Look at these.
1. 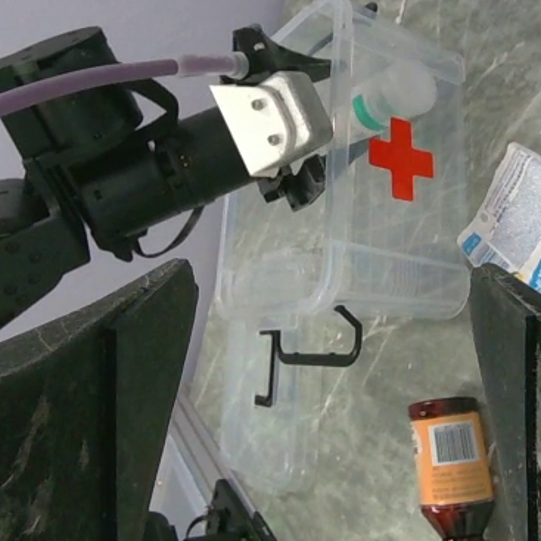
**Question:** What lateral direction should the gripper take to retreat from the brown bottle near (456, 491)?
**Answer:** left

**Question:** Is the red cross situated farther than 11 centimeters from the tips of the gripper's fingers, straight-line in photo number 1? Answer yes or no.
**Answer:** yes

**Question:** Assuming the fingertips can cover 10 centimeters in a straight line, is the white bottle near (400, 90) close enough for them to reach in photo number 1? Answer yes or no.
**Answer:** no

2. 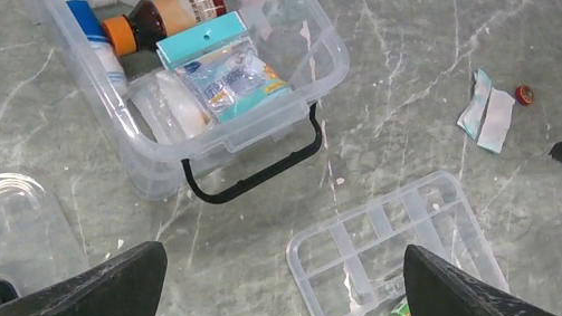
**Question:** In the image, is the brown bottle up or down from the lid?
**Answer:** up

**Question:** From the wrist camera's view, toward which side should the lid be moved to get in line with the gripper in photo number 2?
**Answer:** left

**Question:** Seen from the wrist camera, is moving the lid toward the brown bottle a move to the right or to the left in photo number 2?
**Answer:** left

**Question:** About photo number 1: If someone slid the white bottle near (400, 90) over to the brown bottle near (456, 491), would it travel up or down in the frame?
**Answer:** down

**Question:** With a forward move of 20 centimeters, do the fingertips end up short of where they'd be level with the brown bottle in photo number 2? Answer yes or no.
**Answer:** yes

